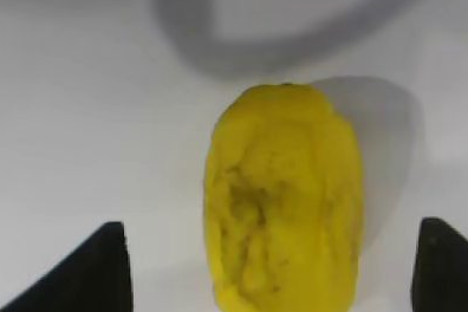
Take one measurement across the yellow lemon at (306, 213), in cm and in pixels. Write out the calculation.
True size: about 4.2 cm
Endpoints: (205, 213), (362, 213)
Size in the image = 362 - 205 = 157 px
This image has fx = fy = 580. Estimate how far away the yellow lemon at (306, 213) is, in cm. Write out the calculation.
Distance from the camera = focal length * true size / size in the image = 580 * 4.2 / 157 = 15.5 cm
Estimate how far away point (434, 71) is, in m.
0.186
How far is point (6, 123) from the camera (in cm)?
19.1
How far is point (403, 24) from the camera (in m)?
0.187
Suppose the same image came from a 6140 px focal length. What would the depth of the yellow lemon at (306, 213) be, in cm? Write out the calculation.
Distance from the camera = focal length * true size / size in the image = 6140 * 4.2 / 157 = 164.3 cm
